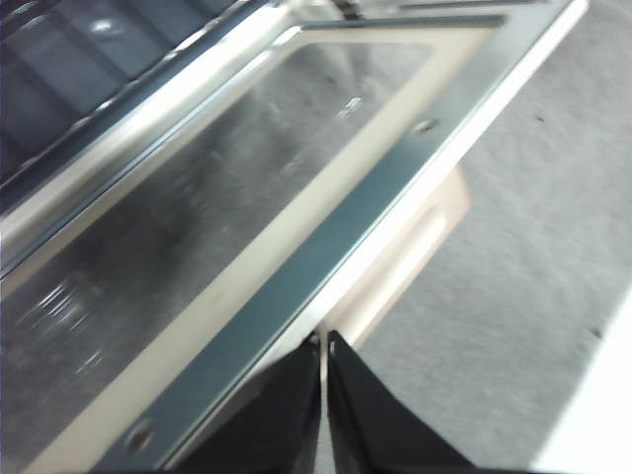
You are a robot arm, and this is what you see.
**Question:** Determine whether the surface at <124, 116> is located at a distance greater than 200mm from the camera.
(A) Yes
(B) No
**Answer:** (A)

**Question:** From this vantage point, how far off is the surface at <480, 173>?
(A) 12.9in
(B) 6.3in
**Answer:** (A)

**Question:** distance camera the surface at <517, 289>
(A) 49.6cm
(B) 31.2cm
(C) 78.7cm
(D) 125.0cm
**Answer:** (B)

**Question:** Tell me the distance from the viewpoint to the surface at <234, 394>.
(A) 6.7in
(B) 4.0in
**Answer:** (B)

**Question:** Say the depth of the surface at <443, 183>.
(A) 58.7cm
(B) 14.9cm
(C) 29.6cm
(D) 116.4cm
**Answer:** (B)

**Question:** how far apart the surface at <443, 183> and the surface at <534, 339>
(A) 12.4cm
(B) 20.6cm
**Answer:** (B)

